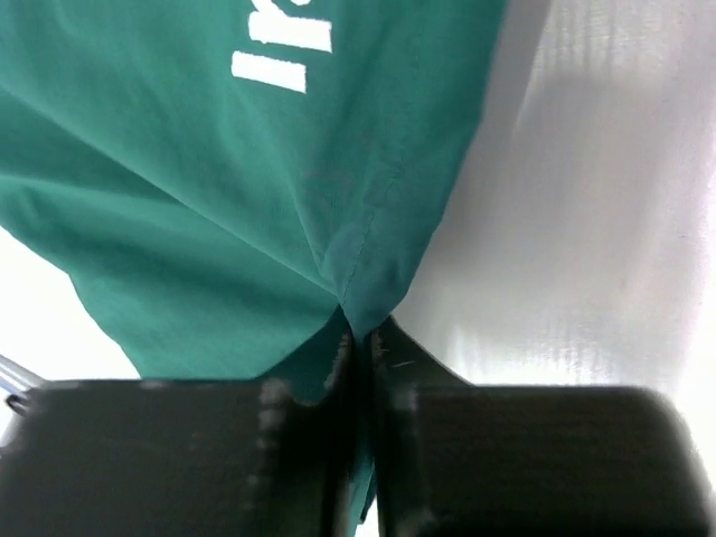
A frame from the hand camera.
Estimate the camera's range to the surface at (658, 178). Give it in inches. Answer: roughly 4.4in
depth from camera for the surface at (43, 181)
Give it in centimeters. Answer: roughly 23.9cm
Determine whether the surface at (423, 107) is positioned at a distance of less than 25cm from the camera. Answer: yes
